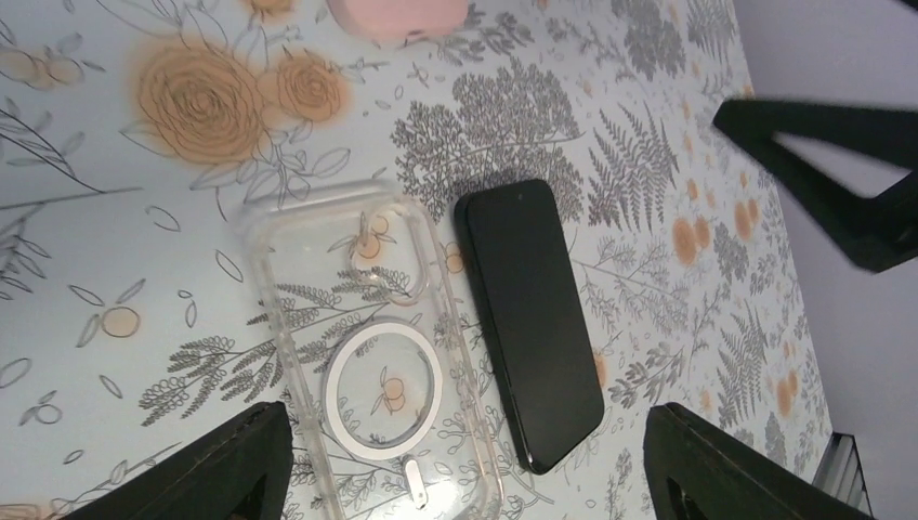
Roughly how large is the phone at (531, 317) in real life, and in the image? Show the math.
Actual span ≈ 14.6 cm
Edges: (497, 187), (567, 453)
Span in the image = √((567 − 497)² + (453 − 187)²) = 275 px
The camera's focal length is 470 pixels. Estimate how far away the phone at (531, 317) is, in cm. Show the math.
Depth = focal length × actual span / span in the image = 470 × 14.6 / 275 = 25.0 cm
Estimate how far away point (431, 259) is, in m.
0.217
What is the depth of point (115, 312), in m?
0.138
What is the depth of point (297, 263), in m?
0.176
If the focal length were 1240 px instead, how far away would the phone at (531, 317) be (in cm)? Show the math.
Depth = focal length × actual span / span in the image = 1240 × 14.6 / 275 = 65.8 cm
